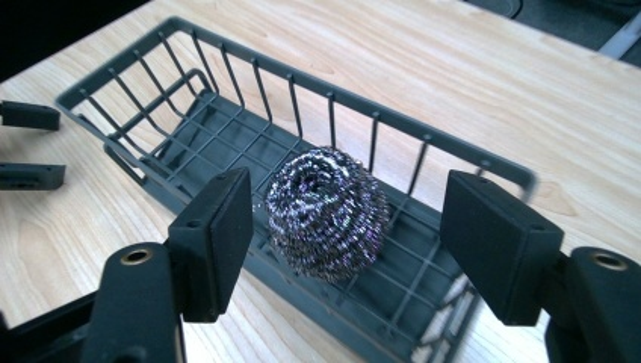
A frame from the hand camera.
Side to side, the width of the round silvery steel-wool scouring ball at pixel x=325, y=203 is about 0.053 m.
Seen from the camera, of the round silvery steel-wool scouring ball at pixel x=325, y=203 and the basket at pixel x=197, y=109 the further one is the basket.
